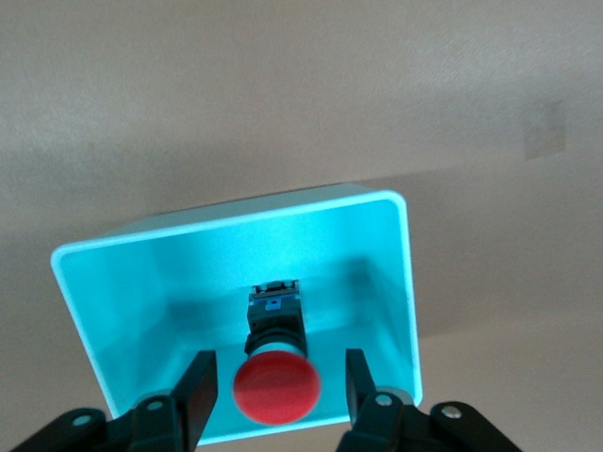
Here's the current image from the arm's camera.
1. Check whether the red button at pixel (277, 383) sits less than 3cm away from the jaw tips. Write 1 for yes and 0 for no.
1
